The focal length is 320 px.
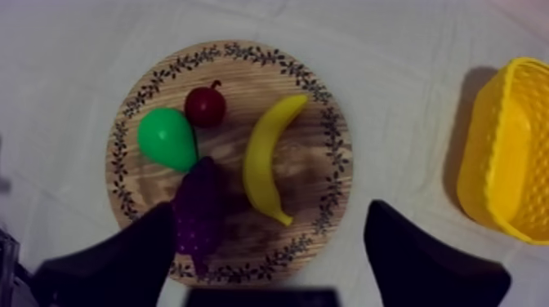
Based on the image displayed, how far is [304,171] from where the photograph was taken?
367mm

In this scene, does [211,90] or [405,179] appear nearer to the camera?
[211,90]

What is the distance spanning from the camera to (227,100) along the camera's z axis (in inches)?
14.86

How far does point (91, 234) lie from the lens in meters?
0.36

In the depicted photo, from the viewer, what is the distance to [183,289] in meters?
0.35

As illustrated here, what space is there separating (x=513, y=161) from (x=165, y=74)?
0.50 meters

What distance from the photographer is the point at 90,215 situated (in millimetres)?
361

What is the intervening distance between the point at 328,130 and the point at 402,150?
0.326 ft

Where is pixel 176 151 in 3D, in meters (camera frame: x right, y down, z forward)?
(-0.116, -0.004, 0.329)

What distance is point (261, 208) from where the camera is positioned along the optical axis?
1.130ft

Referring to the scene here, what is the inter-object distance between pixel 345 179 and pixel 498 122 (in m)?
0.19

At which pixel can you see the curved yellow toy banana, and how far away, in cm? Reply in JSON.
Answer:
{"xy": [265, 163], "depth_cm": 33.8}

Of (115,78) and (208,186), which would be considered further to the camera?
(115,78)

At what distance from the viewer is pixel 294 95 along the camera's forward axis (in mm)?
353

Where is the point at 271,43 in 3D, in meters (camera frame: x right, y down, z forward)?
(-0.016, -0.141, 0.387)

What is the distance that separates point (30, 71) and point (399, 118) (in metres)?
0.56

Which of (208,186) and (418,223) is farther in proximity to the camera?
(418,223)

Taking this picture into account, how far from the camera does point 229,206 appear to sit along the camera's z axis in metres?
0.36
